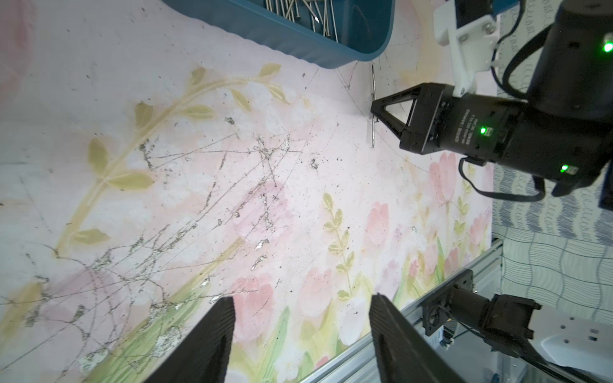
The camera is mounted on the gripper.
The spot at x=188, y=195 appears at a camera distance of 20.1 centimetres.
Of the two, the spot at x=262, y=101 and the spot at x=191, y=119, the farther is the spot at x=262, y=101.
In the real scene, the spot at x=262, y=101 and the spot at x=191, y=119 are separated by 7.3 centimetres, point to point.
